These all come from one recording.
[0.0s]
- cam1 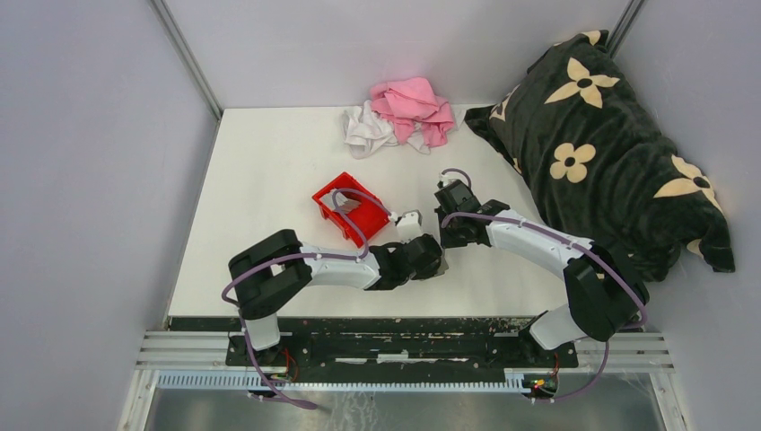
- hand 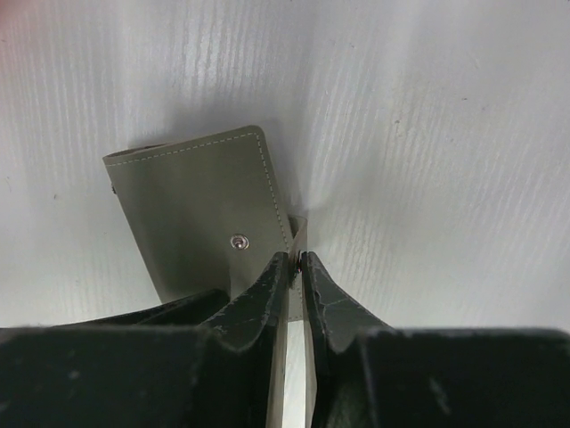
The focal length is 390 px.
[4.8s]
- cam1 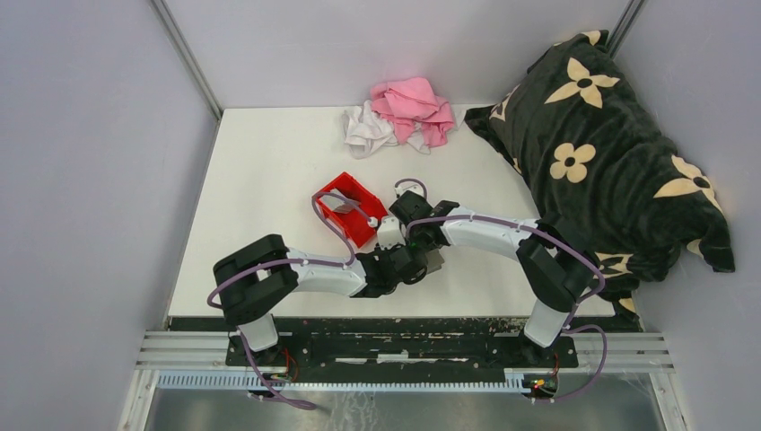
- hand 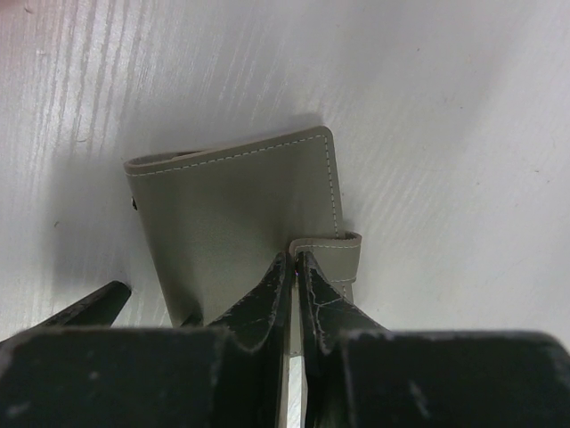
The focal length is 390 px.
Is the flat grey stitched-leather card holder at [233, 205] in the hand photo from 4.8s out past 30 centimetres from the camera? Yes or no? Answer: No
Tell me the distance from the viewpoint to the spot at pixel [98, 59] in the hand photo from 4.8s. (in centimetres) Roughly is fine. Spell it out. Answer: Thirteen centimetres
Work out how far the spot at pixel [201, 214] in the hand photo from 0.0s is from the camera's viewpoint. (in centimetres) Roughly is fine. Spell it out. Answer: Eighteen centimetres
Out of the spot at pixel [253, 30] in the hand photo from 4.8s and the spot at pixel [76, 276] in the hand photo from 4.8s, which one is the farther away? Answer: The spot at pixel [76, 276] in the hand photo from 4.8s
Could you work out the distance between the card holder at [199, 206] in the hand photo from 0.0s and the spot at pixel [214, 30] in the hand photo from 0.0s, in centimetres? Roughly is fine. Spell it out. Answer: Eight centimetres
